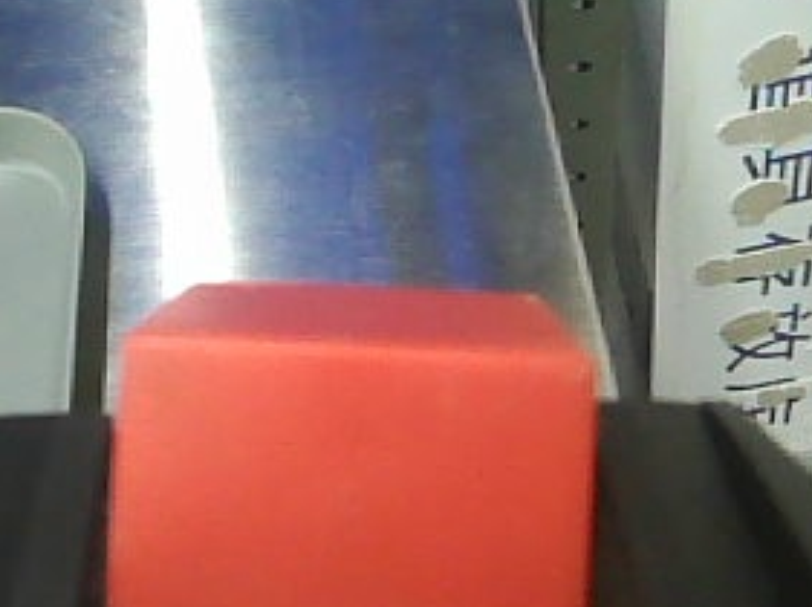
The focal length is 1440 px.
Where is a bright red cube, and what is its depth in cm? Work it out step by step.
Position in the image: (351, 559)
Endpoints: (107, 547), (590, 569)
Size in the image = sqrt((590 - 107)^2 + (569 - 547)^2) = 484 px
Actual size ≈ 3.2 cm
Distance from the camera = focal length * actual size / size in the image = 1440 * 3.2 / 484 = 9.5 cm
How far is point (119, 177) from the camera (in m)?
0.423
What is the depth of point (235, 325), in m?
0.101
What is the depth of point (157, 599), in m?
0.097
